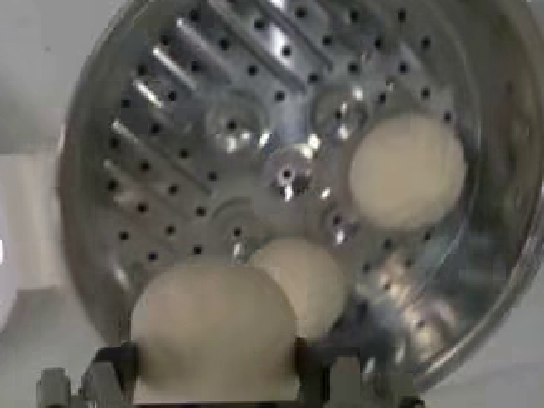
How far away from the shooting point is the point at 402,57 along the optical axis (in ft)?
1.256

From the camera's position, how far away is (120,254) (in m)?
0.365

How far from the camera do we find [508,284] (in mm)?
367

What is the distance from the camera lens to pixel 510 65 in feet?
1.158

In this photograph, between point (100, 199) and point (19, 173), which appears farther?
point (100, 199)

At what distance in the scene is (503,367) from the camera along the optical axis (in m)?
0.677

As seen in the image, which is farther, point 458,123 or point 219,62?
point 458,123

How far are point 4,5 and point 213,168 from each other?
0.240 metres

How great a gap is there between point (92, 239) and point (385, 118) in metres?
0.213

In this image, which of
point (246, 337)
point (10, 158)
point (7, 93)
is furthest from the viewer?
point (7, 93)

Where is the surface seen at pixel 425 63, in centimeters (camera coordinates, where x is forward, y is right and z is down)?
(38.8, 10.1, -9.3)

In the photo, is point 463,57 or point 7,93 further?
point 7,93

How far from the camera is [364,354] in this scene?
0.390 meters

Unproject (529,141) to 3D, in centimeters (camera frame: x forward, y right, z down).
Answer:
(36.1, 15.7, -3.8)

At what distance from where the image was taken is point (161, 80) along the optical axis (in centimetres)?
34.1

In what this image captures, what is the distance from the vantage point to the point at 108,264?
0.355m

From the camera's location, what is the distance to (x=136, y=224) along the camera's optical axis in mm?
363

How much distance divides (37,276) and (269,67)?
0.195 meters

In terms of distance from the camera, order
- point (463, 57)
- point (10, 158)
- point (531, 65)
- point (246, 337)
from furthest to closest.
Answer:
point (463, 57)
point (531, 65)
point (10, 158)
point (246, 337)

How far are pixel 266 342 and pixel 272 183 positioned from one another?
0.173 meters

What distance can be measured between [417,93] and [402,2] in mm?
60

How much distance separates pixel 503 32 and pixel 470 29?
1.27 inches

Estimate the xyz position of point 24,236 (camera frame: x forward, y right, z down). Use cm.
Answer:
(30.1, -14.4, 1.8)
